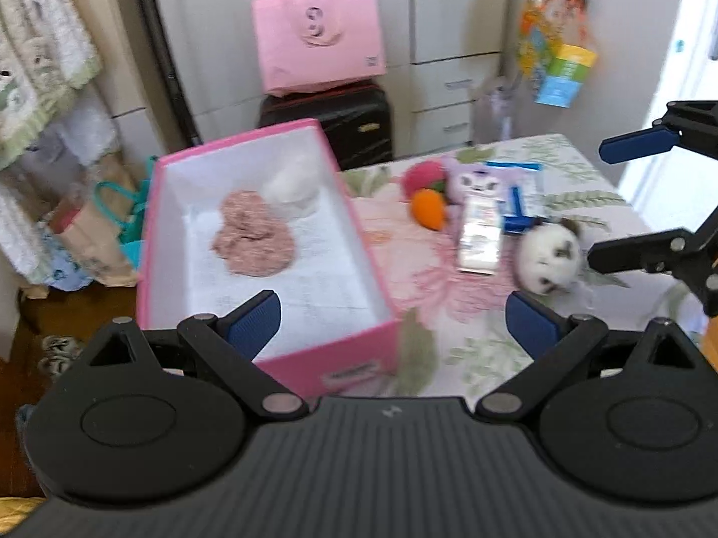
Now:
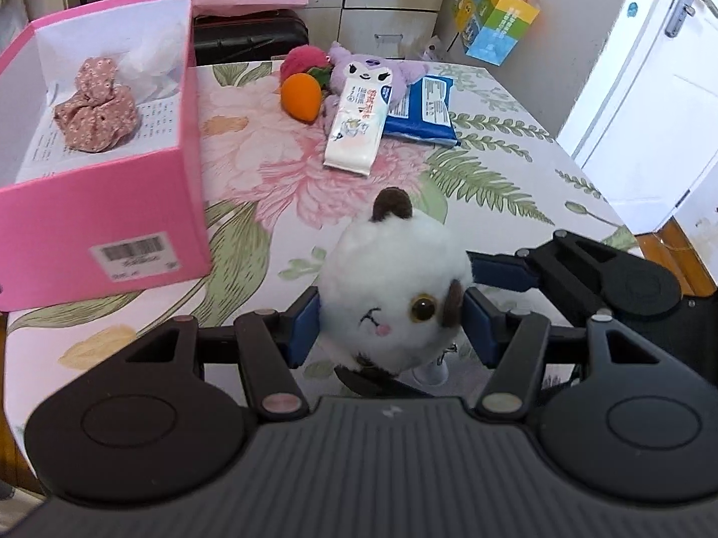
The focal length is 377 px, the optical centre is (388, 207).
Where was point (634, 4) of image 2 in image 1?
[680, 41]
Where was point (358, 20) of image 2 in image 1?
[428, 73]
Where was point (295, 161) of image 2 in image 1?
[436, 268]
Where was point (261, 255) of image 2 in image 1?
[431, 350]
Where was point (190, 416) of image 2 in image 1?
on the gripper
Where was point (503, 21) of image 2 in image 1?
[565, 68]
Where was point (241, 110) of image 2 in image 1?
[377, 222]
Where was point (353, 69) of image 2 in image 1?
[466, 181]
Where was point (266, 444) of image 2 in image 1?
on the gripper
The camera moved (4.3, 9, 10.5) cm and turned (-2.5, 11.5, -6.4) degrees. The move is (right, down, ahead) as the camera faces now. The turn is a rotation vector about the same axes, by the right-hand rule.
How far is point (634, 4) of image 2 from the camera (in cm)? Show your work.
Match in image 1: (680, 41)
Lens distortion: too large to triangulate
Depth by eye ≈ 53.3 cm
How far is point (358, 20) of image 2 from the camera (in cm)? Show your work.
Match in image 1: (428, 73)
Lens distortion: too large to triangulate
Depth by eye ≈ 105.1 cm
